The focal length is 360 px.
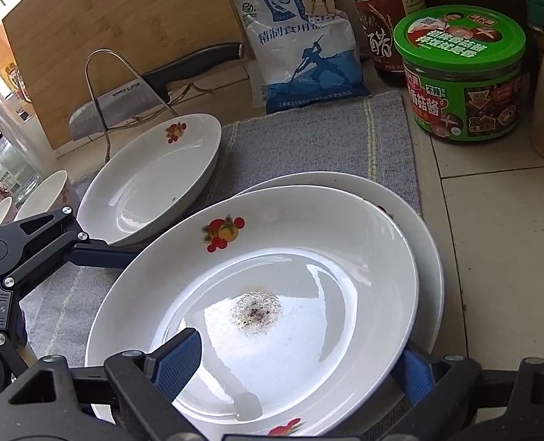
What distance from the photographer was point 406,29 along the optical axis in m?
0.246

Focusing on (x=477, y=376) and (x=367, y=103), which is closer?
(x=477, y=376)

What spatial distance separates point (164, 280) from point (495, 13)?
1.050 feet

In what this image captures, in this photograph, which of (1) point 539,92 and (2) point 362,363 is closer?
(2) point 362,363

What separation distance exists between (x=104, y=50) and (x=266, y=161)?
261 millimetres

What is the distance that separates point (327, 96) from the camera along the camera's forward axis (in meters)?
0.346

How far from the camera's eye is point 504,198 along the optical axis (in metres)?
0.209

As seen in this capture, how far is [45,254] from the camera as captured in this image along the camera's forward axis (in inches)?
8.02

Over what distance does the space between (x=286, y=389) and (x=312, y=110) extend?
28.3cm

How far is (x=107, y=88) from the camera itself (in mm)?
434

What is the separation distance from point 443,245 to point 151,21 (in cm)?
40.4

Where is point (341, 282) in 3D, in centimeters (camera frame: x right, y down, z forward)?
(3.4, 3.1, 17.6)

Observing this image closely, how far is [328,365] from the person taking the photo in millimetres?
147

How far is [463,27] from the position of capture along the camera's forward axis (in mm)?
221

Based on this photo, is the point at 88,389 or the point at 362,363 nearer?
the point at 88,389

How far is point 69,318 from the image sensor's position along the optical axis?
0.307 m

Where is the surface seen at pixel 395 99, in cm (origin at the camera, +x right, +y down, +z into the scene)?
(11.4, -11.5, 31.4)

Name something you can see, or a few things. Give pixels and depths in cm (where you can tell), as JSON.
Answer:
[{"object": "cutting board", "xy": [110, 14], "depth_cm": 38.2}, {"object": "brown stain", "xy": [257, 298], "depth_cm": 19.1}, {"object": "wire rack", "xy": [149, 88]}]
